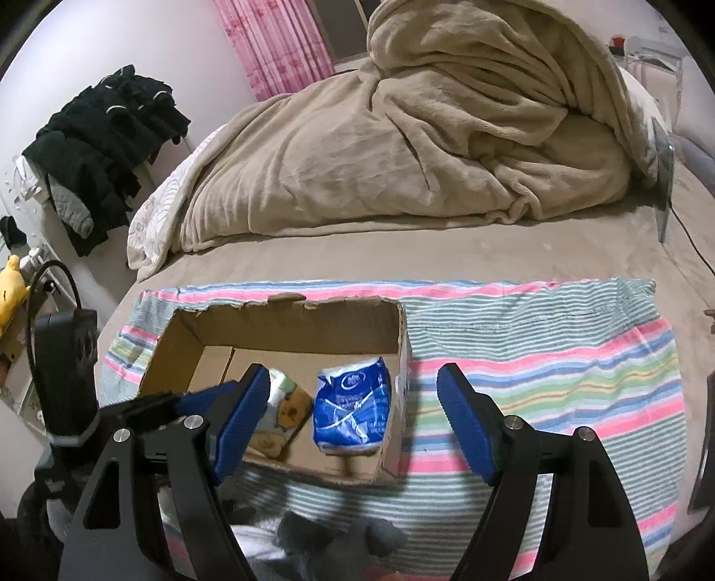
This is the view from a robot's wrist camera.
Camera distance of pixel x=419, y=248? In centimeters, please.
approx. 36.6 cm

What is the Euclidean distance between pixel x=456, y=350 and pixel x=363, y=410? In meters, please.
approx. 0.097 m

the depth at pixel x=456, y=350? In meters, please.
approx. 0.222 m

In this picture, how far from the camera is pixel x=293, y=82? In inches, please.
approx. 83.0 in

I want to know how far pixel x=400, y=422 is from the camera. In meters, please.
approx. 0.158 m

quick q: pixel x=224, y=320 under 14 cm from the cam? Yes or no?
no

